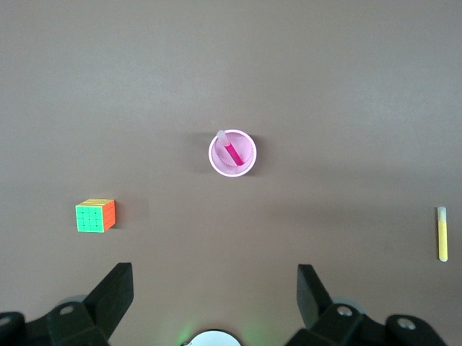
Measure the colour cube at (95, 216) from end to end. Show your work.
Physical size ≈ 7.7 cm
Opposite edges: (95, 198), (95, 231)
Size in pixels = 231 − 198 = 33 px
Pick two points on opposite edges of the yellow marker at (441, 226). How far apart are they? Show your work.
Physical size ≈ 12.9 cm
Opposite edges: (441, 207), (443, 261)
Size in pixels = √((443 − 441)² + (261 − 207)²) = 54 px
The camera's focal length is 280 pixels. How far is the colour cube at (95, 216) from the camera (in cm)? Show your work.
Distance from the camera = focal length × physical size / size in pixels = 280 × 7.7 / 33 = 65.3 cm
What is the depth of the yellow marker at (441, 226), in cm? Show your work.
Distance from the camera = focal length × physical size / size in pixels = 280 × 12.9 / 54 = 66.9 cm
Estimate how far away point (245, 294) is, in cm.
68.9
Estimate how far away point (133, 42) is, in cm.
59.5
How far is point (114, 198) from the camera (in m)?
0.660
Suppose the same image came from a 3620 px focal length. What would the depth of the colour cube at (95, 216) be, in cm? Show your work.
Distance from the camera = focal length × physical size / size in pixels = 3620 × 7.7 / 33 = 844.7 cm
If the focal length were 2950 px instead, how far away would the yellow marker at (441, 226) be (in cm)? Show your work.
Distance from the camera = focal length × physical size / size in pixels = 2950 × 12.9 / 54 = 704.7 cm
